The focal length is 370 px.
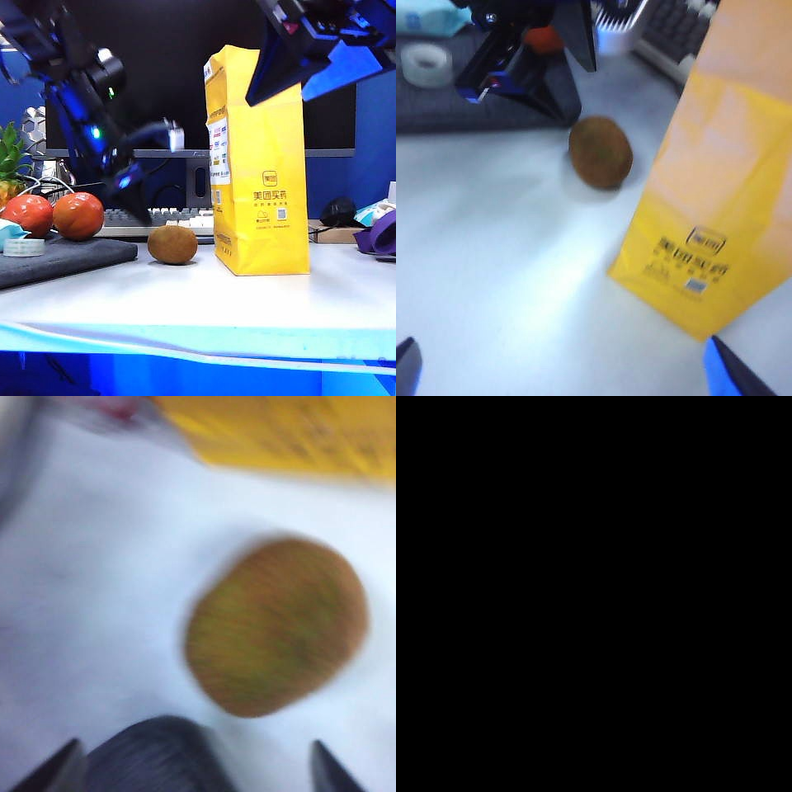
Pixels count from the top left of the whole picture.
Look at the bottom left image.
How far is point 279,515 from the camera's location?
0.557 ft

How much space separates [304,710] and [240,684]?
1.98 inches

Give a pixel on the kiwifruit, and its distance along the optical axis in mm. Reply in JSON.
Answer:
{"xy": [278, 627], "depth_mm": 117}

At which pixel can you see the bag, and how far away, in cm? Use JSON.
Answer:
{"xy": [332, 437], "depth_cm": 12.5}

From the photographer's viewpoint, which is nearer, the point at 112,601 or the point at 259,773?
the point at 259,773

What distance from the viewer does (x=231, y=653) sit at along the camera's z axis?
0.391ft

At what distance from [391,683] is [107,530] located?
0.499 feet

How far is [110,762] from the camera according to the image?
0.158 m

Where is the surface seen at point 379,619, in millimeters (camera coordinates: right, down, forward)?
(75, 10, 149)

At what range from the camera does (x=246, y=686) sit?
121 millimetres

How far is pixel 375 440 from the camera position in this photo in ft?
0.394

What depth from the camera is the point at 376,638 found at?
14.9 centimetres

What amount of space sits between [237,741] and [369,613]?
7.9cm

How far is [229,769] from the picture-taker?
16.3cm

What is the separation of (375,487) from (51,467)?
170 millimetres

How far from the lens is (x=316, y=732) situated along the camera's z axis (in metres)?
0.153

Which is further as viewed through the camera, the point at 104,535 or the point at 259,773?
the point at 104,535

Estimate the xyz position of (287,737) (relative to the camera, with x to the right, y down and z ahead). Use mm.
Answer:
(38, 61, 156)

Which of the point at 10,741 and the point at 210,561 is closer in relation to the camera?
the point at 210,561
